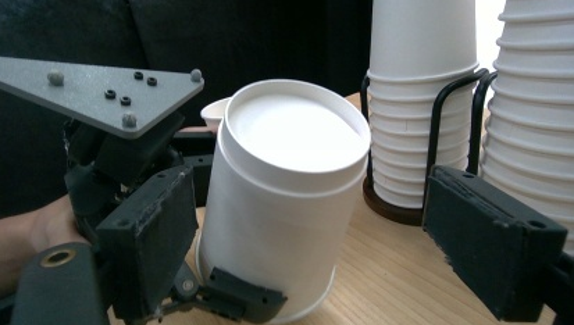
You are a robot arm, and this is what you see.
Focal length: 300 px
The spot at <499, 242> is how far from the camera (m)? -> 0.067 meters
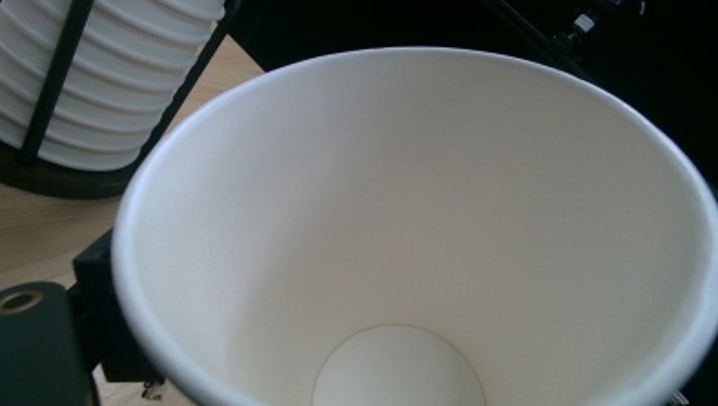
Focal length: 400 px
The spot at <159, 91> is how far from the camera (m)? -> 0.205 meters
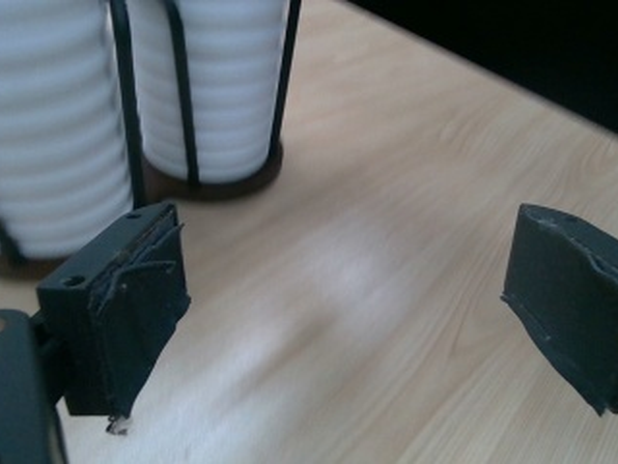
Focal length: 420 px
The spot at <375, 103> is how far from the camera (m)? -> 0.405 meters
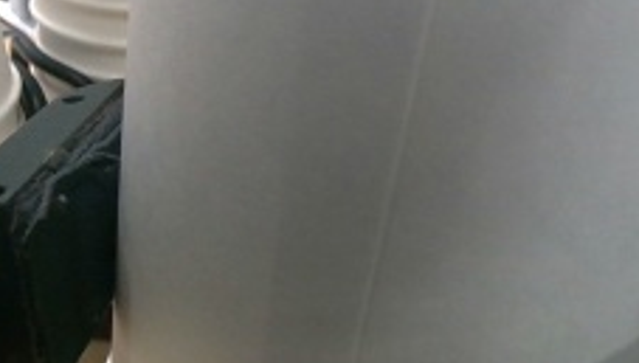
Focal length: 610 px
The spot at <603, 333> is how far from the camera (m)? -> 0.063 meters
